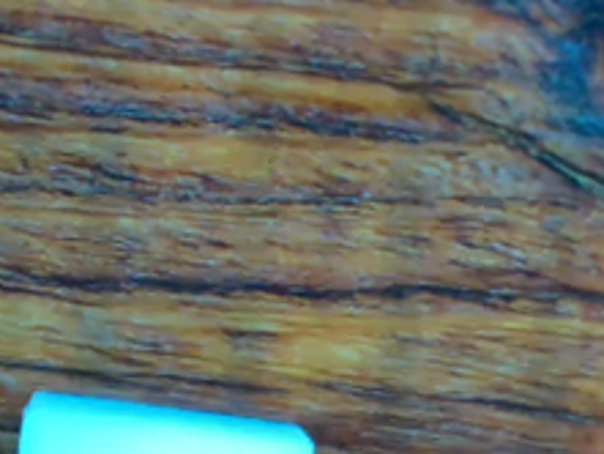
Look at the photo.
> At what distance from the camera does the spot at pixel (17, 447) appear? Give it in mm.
~312 millimeters
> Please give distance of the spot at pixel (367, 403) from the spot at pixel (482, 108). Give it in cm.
~8.3 centimeters
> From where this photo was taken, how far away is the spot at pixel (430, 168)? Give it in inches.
~12.9 inches
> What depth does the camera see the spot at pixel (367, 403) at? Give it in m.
~0.324 meters
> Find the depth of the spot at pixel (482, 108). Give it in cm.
~33.0 centimeters
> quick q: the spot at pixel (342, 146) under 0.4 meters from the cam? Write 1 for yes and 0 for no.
1
